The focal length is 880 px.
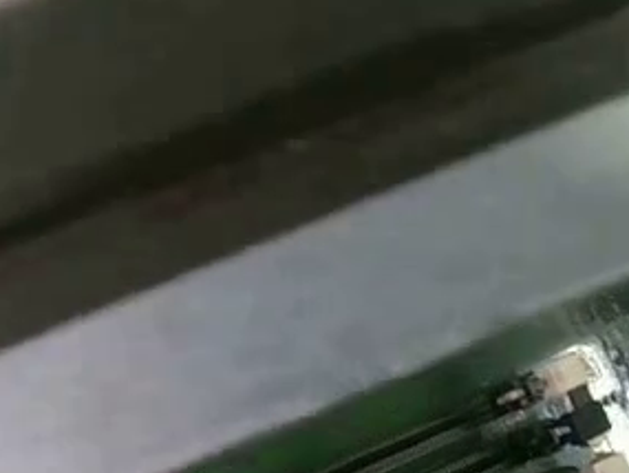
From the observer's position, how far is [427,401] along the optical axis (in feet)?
0.59

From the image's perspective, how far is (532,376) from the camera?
0.559 feet

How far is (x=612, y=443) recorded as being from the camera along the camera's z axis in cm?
17.9

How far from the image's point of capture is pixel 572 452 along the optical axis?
168 mm

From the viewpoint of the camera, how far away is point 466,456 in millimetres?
177

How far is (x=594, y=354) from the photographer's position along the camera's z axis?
18.6 centimetres

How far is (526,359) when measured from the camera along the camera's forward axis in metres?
0.18
